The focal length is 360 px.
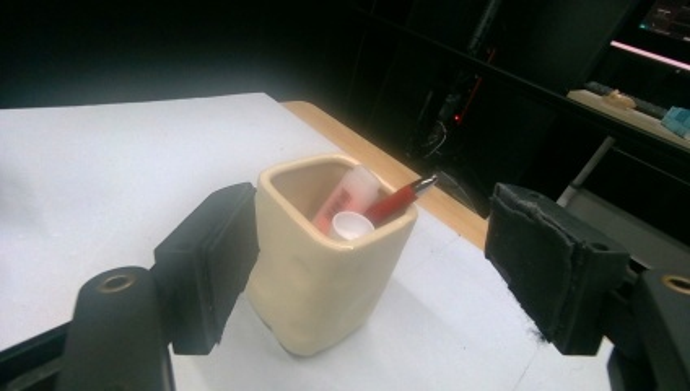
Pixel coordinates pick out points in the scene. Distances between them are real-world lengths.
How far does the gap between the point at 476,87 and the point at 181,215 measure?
5.839 ft

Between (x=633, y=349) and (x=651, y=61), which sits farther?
(x=651, y=61)

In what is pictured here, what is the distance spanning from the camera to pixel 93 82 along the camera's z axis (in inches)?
32.39

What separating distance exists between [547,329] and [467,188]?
6.199 ft

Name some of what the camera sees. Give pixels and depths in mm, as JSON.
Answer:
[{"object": "pen", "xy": [399, 199], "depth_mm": 216}, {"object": "cup", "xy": [326, 263], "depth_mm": 181}]

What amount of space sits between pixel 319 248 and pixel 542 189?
1.57m

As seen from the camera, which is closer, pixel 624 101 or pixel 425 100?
pixel 624 101

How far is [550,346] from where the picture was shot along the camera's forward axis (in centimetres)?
30.3

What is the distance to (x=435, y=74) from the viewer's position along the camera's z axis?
1554mm

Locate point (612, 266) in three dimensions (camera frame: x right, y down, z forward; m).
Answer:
(0.051, 0.013, 0.066)

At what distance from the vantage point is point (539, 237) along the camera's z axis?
0.08 metres

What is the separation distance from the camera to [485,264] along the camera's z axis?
372 millimetres

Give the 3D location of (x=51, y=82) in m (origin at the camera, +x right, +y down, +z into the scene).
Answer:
(-0.637, -0.245, 0.763)

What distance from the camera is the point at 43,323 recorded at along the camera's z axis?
214 mm

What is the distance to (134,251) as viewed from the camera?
0.897 feet

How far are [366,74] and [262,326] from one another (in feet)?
4.16

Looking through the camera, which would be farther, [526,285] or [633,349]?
[526,285]

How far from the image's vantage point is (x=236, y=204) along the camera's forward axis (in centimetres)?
8.6
